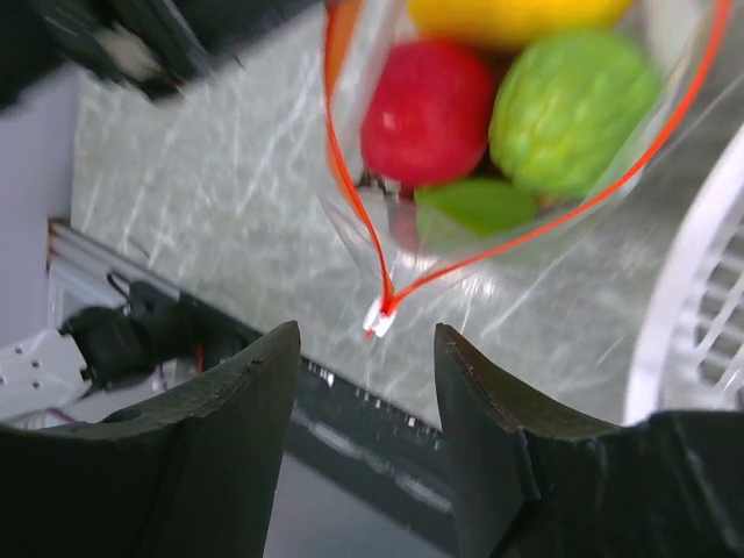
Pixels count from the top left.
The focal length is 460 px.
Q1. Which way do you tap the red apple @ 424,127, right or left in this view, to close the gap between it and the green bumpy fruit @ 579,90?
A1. right

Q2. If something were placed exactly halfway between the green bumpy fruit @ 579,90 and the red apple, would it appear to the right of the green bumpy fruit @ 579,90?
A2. no

